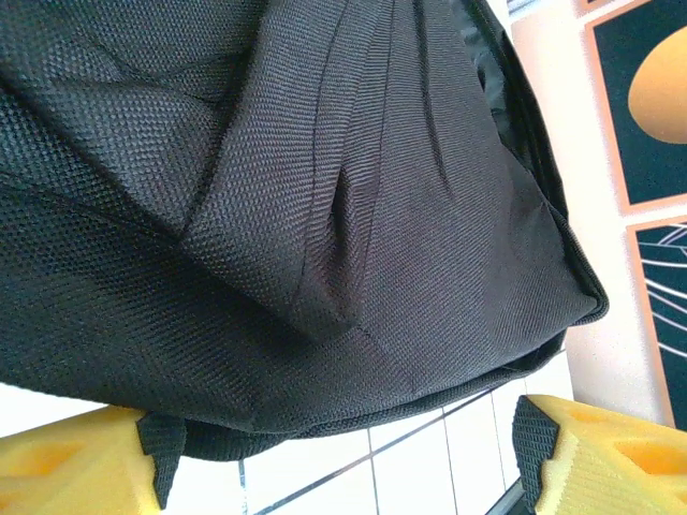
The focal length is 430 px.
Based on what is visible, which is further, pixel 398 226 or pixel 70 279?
pixel 398 226

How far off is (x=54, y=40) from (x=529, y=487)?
0.124m

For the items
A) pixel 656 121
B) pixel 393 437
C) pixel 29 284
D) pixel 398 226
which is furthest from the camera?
pixel 656 121

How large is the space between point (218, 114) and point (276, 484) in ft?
0.645

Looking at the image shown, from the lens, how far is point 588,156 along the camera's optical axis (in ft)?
2.299

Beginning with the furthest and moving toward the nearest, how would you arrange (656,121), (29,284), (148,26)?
(656,121) → (148,26) → (29,284)

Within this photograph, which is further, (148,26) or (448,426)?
(448,426)

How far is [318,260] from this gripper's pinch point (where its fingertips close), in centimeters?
3.9

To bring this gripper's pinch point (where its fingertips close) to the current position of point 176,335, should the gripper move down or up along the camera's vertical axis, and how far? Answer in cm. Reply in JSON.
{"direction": "up", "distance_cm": 1.9}

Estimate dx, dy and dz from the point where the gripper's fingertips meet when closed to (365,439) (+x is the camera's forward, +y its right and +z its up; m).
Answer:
(0.184, 0.014, -0.084)

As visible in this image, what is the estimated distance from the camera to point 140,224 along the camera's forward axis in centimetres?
7.8

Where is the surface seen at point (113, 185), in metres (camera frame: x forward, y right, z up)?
(0.075, -0.041, 0.013)

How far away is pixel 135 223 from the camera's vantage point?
7.8 cm

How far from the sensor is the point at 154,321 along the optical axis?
81 mm

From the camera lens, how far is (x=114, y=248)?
0.077 m

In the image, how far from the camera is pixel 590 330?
690 millimetres

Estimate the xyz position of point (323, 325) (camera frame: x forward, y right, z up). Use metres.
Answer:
(0.104, -0.004, -0.016)

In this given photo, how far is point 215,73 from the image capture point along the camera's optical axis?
9.9cm

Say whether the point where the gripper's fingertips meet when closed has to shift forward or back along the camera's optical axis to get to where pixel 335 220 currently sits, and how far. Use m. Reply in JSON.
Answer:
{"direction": "forward", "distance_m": 0.028}

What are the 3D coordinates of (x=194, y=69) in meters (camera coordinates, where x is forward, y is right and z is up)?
(0.096, -0.034, 0.044)

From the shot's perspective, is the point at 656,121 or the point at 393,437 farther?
the point at 656,121

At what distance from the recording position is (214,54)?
10.1 centimetres

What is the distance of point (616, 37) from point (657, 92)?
117 mm

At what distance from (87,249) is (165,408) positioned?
34mm

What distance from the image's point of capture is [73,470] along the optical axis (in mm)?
63

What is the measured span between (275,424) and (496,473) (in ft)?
1.310
